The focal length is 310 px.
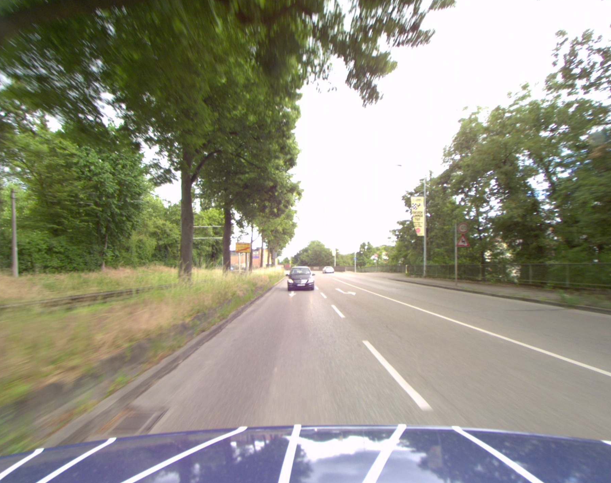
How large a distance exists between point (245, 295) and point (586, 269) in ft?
48.7

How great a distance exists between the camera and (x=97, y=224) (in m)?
26.3

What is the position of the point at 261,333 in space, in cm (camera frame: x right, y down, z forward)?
(-115, 236, 772)

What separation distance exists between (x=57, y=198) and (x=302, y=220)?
22401 mm

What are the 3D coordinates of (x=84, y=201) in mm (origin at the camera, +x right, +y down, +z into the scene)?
(-16463, -2890, 22947)

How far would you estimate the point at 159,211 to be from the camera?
5891cm

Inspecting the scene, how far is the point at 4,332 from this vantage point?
140 inches

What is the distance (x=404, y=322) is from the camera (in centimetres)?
863

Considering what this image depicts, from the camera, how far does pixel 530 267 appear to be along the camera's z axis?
17.2m

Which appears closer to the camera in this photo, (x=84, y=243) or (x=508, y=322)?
(x=508, y=322)

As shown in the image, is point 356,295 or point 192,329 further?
point 356,295

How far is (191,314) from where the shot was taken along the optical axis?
725 cm

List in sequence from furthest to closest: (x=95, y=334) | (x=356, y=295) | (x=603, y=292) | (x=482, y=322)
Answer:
(x=356, y=295)
(x=603, y=292)
(x=482, y=322)
(x=95, y=334)

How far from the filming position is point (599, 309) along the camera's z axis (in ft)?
29.4

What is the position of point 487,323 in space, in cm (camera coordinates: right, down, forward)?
(492, 222, 831)

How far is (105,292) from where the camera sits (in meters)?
21.3

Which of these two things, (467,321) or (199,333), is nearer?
(199,333)

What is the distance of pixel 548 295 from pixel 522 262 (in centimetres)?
419

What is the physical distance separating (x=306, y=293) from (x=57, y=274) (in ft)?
60.4

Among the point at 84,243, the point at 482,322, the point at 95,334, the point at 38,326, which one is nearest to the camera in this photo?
the point at 38,326

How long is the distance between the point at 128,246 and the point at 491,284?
107ft

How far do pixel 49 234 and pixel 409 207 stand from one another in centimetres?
3119

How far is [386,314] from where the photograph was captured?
10.1 meters
